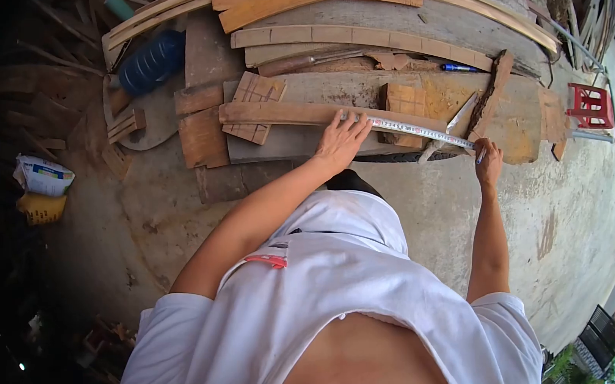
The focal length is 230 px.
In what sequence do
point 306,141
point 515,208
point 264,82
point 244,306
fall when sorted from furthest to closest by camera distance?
point 515,208
point 306,141
point 264,82
point 244,306

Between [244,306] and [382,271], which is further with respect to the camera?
[382,271]

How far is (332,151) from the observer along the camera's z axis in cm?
43.1

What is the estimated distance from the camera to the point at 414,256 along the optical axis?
131.3cm

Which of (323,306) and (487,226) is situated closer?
(323,306)

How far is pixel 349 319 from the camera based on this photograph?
182mm

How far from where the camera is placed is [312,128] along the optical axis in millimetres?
594

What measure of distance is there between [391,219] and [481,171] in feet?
0.827

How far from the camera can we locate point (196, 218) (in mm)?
1464

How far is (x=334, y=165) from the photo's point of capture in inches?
16.83

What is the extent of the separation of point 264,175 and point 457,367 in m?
0.600

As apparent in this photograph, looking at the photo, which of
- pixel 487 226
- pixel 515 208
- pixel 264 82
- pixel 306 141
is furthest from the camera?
pixel 515 208

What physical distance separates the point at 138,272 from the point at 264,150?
1813mm

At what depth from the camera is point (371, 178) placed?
1203 millimetres

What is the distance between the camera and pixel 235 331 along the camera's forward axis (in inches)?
5.52

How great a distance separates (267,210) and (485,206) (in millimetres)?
419

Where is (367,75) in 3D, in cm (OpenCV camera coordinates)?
(14.4, -29.3, 51.8)

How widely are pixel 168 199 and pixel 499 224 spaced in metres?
1.633

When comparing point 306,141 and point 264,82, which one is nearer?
point 264,82

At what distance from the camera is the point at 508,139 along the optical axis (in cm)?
55.1

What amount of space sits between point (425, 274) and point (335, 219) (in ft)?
0.634

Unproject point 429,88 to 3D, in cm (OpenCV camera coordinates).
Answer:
(32.0, -28.0, 51.6)

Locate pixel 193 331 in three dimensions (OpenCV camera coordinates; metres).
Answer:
(-0.089, 0.105, 0.140)
